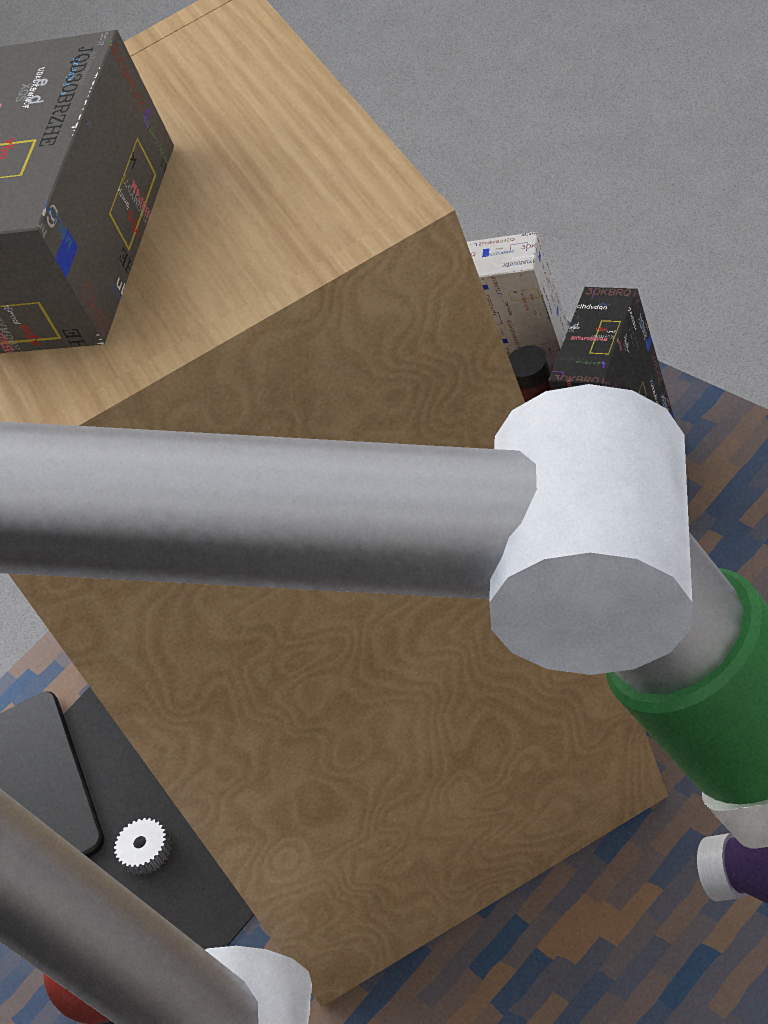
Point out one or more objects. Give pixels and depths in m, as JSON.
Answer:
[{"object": "gear", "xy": [143, 846], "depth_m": 1.370}]

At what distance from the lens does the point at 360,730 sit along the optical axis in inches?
43.65

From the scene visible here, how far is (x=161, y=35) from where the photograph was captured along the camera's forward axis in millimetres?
1069

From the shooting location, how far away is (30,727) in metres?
1.476

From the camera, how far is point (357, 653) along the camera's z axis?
106.7 cm

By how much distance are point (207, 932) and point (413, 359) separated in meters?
0.532

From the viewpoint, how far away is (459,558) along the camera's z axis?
2.365ft

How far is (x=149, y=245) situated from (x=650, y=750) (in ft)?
1.608

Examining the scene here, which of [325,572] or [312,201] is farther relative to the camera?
[312,201]

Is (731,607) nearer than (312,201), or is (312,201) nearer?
(731,607)

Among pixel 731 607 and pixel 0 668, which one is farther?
pixel 0 668

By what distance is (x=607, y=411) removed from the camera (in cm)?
73.7

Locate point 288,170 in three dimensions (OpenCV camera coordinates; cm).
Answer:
(-4.7, -16.6, 96.2)

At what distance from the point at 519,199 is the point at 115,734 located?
4.827 feet

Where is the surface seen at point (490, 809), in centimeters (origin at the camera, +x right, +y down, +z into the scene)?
(6.5, 18.2, 121.0)

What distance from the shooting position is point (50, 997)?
128.0 cm

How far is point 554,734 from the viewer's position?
119.0cm

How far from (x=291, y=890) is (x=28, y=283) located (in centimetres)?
44.4
